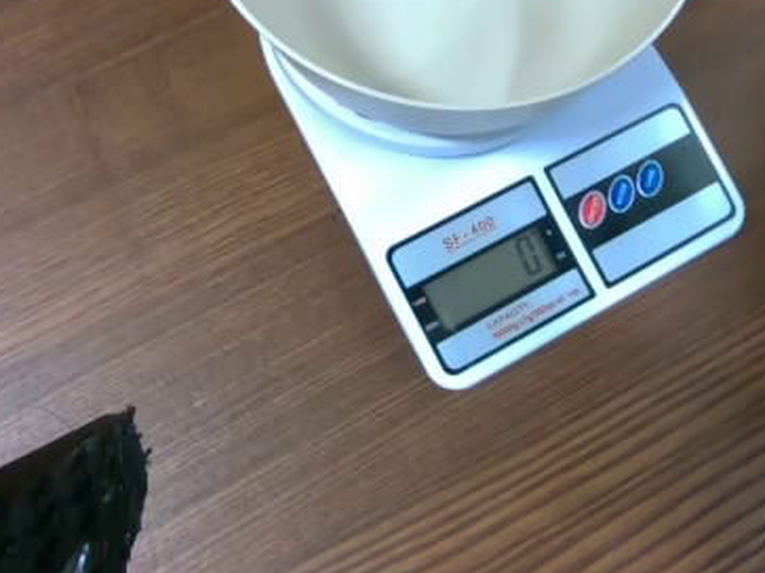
distance left right from fingers to the white scale at (521, 232)? Right: 0.018 m
Approach-axis distance from fingertips to the white scale at (521, 232), please. 0.172 m
